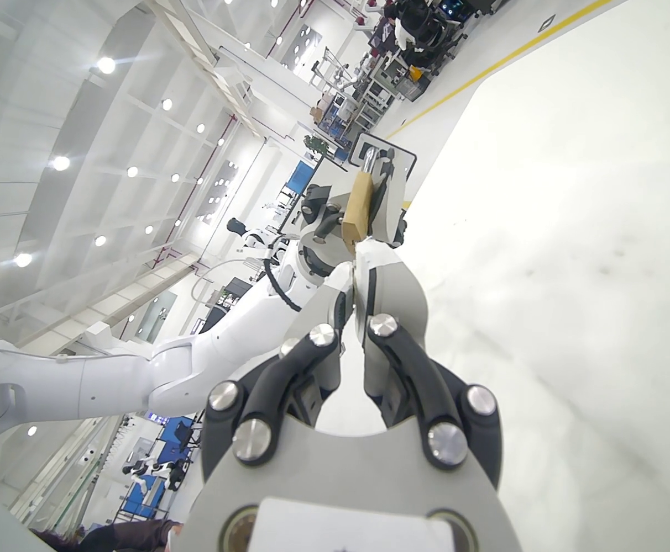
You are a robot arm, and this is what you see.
Work out how far the surface at (558, 424) is from the camera's viewpoint. In cm, please. 17.5cm
Work out how far the surface at (359, 366) is from the camera's viewpoint. In cm, please. 45.4cm
Work out how far the surface at (564, 475) is from the camera's viewpoint. In cm, please. 15.9cm
Work out how far the surface at (208, 227) is from the camera's viewpoint. In cm, please. 666.3cm
